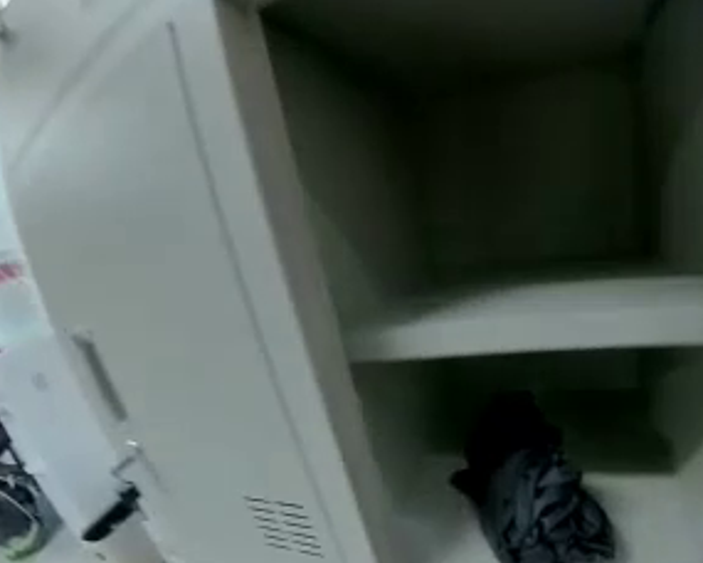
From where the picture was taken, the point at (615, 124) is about 41.4cm away.
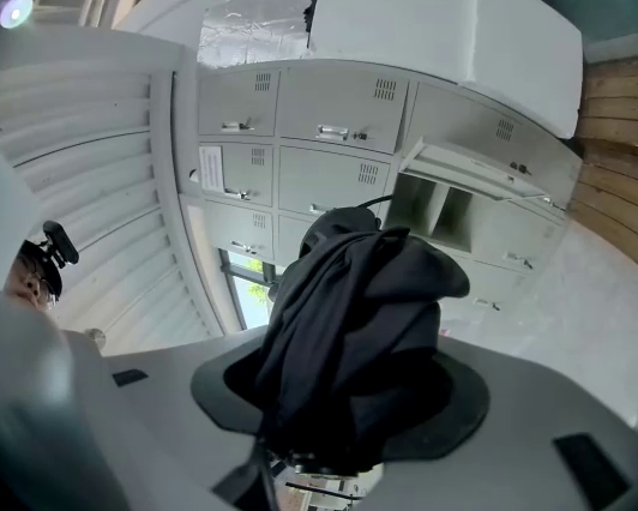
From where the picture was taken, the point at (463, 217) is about 68.9cm away.
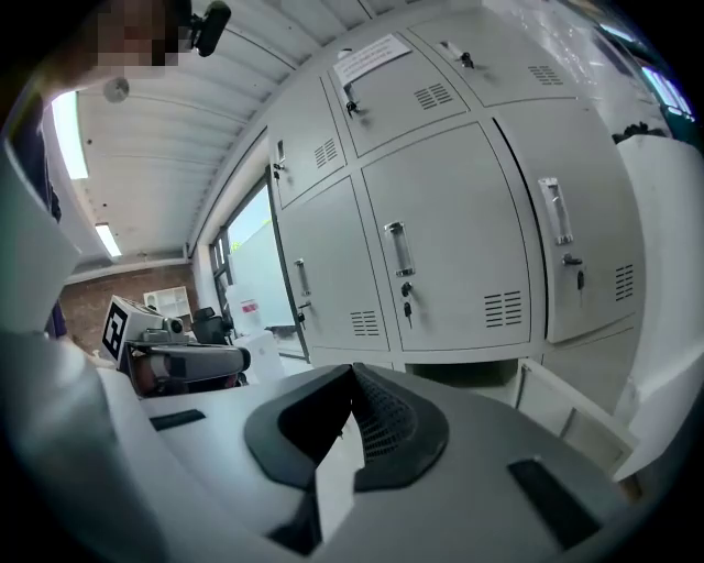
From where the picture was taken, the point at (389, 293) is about 33.9cm away.
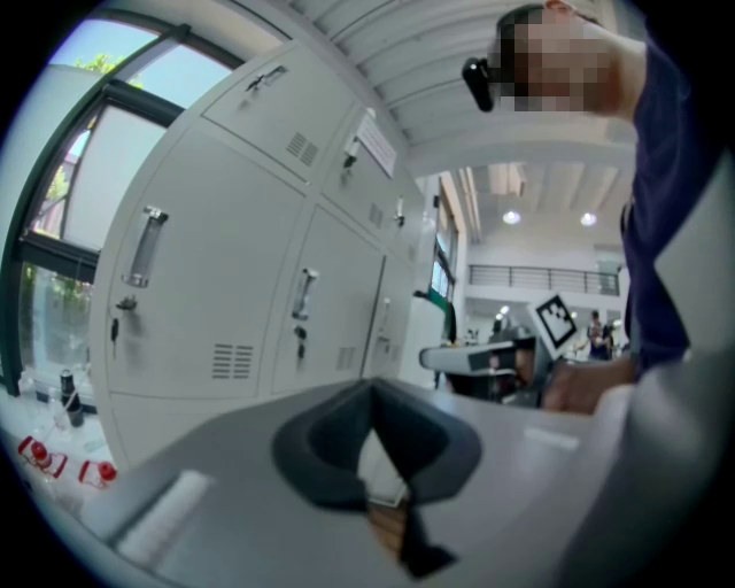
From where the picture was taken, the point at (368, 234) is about 49.5cm away.
